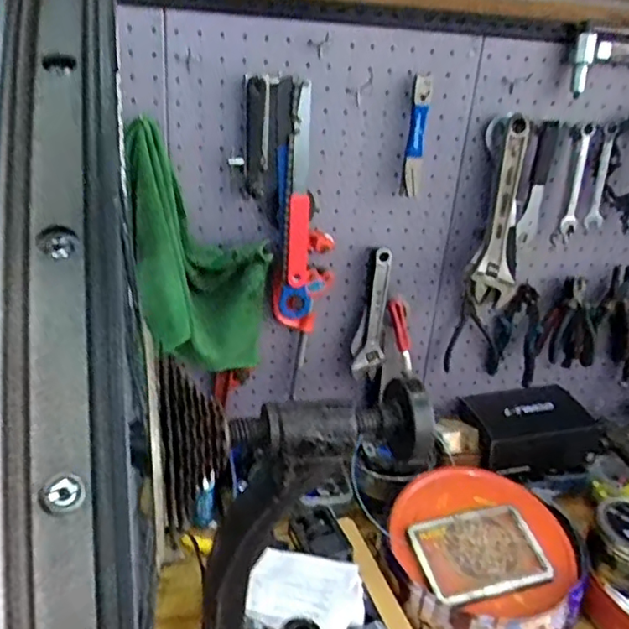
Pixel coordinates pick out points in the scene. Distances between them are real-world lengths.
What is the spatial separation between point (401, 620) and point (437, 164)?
2.170ft

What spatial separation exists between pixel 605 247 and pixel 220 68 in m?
0.719

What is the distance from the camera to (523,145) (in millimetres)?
907

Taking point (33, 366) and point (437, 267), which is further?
point (437, 267)

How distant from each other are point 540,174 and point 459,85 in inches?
7.47

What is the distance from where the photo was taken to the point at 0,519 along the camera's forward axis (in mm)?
114

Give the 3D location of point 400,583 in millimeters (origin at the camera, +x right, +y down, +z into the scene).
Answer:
(126, 392, 894)

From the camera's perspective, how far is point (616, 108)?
0.893m

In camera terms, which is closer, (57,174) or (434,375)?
(57,174)

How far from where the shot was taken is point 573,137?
0.917 meters

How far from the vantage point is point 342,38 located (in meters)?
0.843

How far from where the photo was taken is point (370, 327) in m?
1.030

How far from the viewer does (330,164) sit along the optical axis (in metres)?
0.924

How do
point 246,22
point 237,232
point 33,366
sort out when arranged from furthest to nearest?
1. point 237,232
2. point 246,22
3. point 33,366

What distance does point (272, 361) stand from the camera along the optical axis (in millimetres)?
1052

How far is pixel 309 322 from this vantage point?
999 millimetres

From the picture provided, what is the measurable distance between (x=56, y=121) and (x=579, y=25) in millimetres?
726

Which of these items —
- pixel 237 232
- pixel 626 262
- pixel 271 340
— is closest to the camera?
pixel 237 232

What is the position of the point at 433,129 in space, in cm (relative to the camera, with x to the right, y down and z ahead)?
(18.0, -28.1, 93.0)

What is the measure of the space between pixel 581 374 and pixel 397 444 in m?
0.893

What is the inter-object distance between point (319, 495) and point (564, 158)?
0.685 metres

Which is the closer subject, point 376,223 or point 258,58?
point 258,58

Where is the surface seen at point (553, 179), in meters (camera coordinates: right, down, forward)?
(0.375, -0.212, 0.960)
